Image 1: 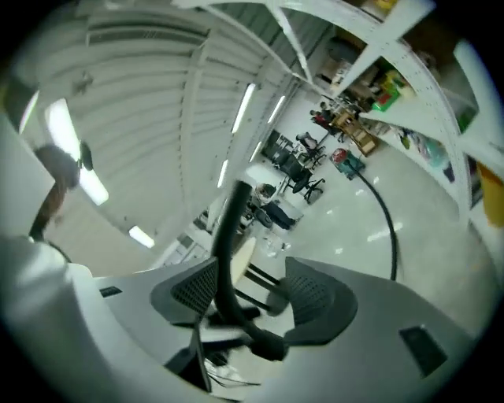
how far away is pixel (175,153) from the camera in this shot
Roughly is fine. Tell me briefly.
Measured from the camera, pixel (175,153) is 2.2 m away.
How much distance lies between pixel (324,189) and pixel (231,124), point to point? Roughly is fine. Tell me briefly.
A straight line from pixel (324,189) to pixel (231,124) would be 3.1 m long.
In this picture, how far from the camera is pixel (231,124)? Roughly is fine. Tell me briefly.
Pixel (231,124) lies at roughly 3.2 m from the camera.
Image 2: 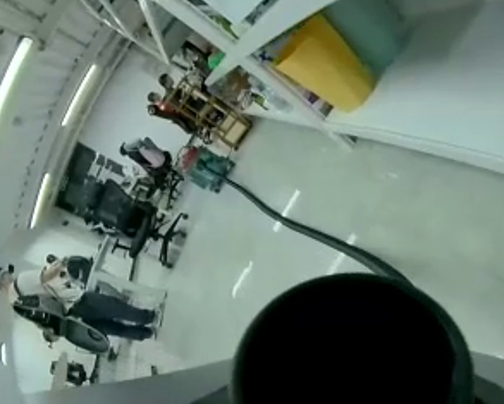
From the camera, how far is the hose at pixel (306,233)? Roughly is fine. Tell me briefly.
The range from the camera to the hose at pixel (306,233) is 1.1 m.
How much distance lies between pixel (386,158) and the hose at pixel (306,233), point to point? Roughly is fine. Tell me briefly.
The actual distance between pixel (386,158) and the hose at pixel (306,233) is close to 0.4 m.
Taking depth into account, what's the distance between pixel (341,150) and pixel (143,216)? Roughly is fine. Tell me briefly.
The segment joining pixel (341,150) and pixel (143,216) has a length of 2.7 m.
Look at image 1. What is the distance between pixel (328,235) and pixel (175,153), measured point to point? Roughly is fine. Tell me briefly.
The straight-line distance between pixel (328,235) and pixel (175,153) is 3.1 m.
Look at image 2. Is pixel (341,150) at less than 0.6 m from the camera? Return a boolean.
false
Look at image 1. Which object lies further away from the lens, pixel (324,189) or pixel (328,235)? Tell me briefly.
Of the two, pixel (324,189) and pixel (328,235), the farther is pixel (324,189).
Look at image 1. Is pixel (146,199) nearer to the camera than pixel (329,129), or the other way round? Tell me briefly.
Of the two, pixel (329,129) and pixel (146,199), the one nearest the camera is pixel (146,199).
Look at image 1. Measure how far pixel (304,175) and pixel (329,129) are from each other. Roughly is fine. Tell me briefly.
Pixel (329,129) lies at a distance from pixel (304,175) of about 1.8 m.
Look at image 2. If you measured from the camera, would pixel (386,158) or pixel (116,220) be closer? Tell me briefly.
Weighing pixel (386,158) against pixel (116,220) for camera distance, the nearer is pixel (386,158).
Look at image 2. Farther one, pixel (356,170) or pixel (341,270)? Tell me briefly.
Checking pixel (356,170) against pixel (341,270), the farther from the camera turns out to be pixel (356,170).
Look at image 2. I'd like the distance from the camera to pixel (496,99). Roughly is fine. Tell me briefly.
Pixel (496,99) has a depth from the camera of 0.4 m.
